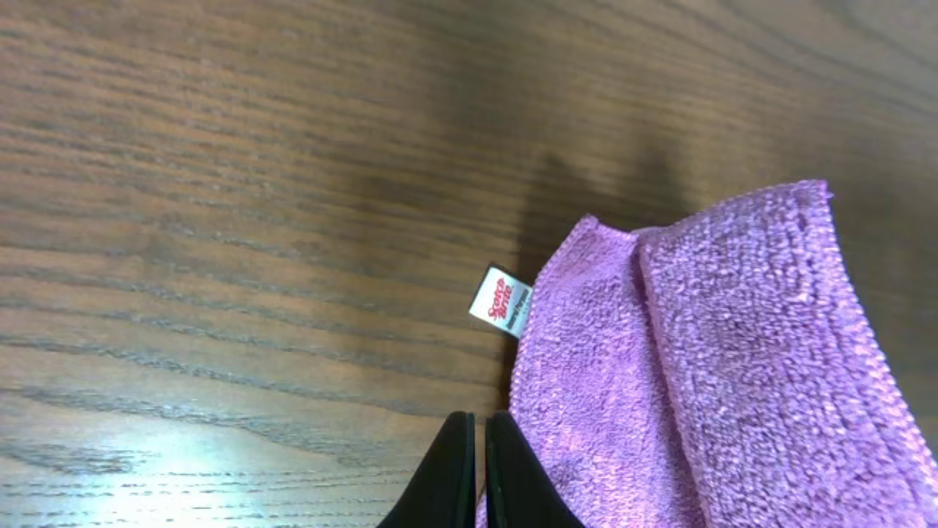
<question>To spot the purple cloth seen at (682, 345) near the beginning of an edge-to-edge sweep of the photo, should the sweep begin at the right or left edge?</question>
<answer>right</answer>
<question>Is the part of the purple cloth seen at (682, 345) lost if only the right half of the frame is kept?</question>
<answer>no</answer>
